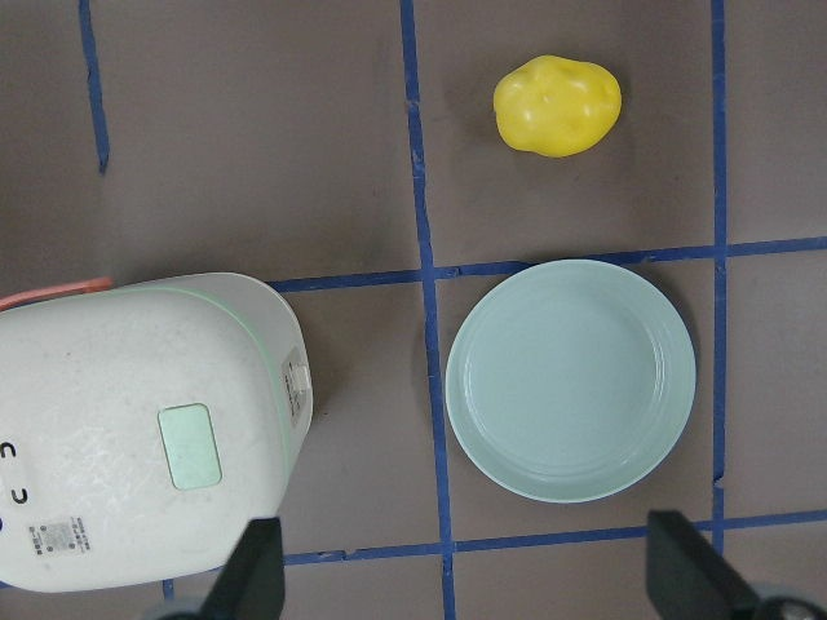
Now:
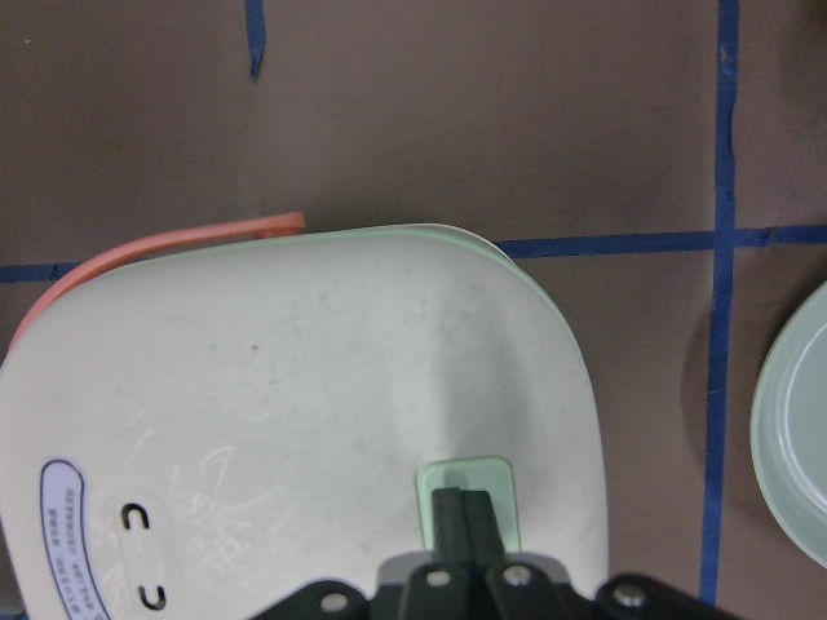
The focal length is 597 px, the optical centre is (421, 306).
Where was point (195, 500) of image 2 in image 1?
[40, 437]
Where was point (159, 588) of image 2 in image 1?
[23, 490]
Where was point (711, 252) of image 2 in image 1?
[420, 283]
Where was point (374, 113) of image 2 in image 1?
[189, 196]
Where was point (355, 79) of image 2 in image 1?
[175, 174]
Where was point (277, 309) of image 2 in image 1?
[79, 333]
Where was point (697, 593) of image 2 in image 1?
[437, 516]
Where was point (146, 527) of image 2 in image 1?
[14, 455]
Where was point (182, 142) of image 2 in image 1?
[53, 219]
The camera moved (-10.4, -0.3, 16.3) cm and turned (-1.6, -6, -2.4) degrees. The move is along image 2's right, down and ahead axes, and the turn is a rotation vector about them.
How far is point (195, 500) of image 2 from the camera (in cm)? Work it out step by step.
Match in image 1: (40, 437)
Lens distortion: small
Without the rotation = (40, 437) rotated by (1.6, 6, 2.4) degrees = (120, 399)
Parallax in y = 399 − 500 = -101 px
Pixels from centre = 399 − 306 = 93 px
Depth = (focal length × move down − pixels from centre × move ahead) / parallax = (597 × (-0.3) − 93 × 16.3) / (-101) = (-179.1 − 1515.9) / (-101) = -1695 / (-101) = 16.8 cm
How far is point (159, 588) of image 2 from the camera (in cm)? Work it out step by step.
Match in image 1: (23, 490)
Lens distortion: small
Without the rotation = (23, 490) rotated by (1.6, 6, 2.4) degrees = (104, 447)
Parallax in y = 447 − 588 = -141 px
Pixels from centre = 447 − 306 = 141 px
Depth = (focal length × move down − pixels from centre × move ahead) / parallax = (597 × (-0.3) − 141 × 16.3) / (-141) = (-179.1 − 2298.3) / (-141) = -2477.4 / (-141) = 17.6 cm
